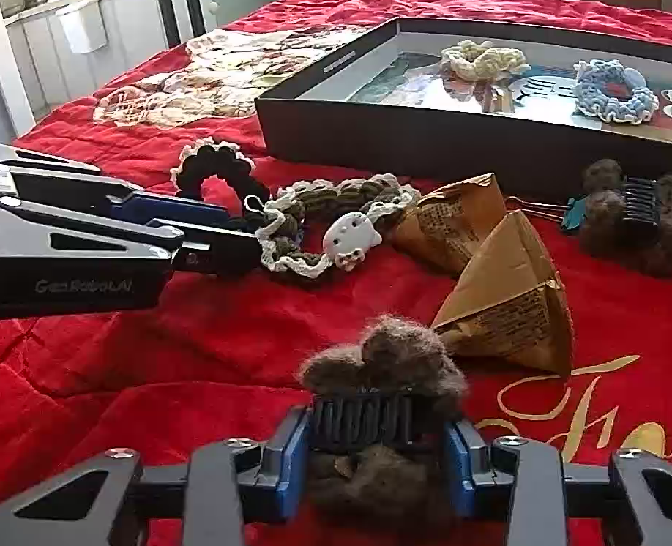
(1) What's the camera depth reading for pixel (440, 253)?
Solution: 21.6 cm
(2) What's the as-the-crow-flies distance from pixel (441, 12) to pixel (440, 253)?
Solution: 50.8 cm
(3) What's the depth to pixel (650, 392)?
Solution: 15.8 cm
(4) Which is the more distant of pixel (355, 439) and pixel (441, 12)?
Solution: pixel (441, 12)
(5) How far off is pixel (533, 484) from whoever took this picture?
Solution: 7.5 cm
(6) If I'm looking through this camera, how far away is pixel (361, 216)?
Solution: 22.8 cm
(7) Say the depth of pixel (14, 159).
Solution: 20.0 cm
